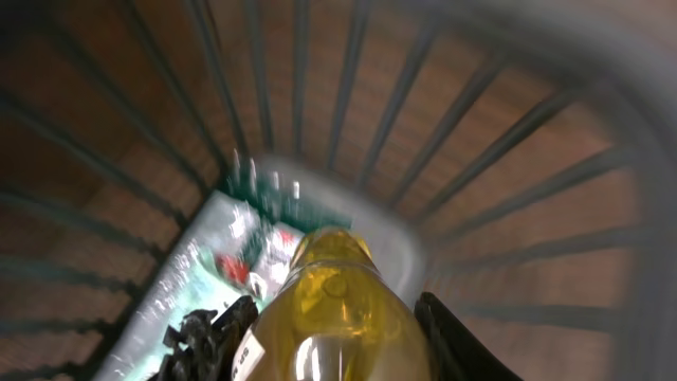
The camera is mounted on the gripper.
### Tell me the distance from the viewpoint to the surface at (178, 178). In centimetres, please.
29.0

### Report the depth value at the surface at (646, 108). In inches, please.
5.2

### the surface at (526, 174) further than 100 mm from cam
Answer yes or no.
Yes

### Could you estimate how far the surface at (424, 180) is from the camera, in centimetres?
26.5

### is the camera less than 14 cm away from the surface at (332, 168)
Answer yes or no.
No

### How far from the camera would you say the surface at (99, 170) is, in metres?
0.213

